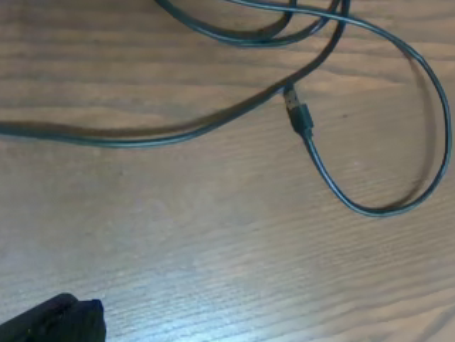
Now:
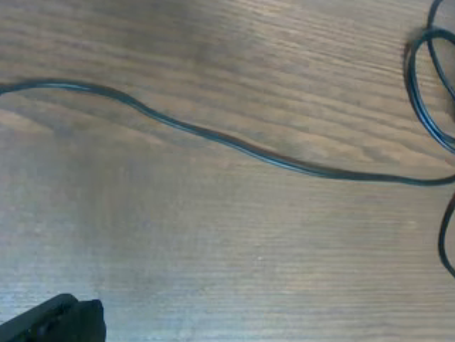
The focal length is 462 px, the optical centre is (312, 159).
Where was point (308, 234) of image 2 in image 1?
[227, 211]
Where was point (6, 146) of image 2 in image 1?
out of view
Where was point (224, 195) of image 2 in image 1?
[105, 190]
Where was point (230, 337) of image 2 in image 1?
out of view
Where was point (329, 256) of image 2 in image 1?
[259, 229]
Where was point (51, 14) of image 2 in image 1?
out of view
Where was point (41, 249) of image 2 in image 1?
out of view
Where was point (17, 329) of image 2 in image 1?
on the gripper
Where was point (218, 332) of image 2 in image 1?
out of view
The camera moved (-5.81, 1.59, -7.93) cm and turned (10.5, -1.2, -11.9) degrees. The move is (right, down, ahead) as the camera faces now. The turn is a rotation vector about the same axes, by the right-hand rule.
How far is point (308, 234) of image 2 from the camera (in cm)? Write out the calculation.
In image 1: (227, 211)
Lens distortion: small
Without the rotation = (227, 211) rotated by (-10.5, 1.2, 11.9) degrees = (216, 280)
Parallax in x = 216 - 308 = -92 px
Pixels from centre = 216 - 312 = -96 px
Depth = (focal length * move right - pixels from centre * move ahead) / parallax = (462 * (-5.81) - (-96) * (-7.93)) / (-92) = (-2684.22 - 761.28) / (-92) = -3445.5 / (-92) = 37.5 cm
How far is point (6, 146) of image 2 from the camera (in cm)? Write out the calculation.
In image 1: out of view, so can't triangulate
Depth by eye ~ 29.8 cm
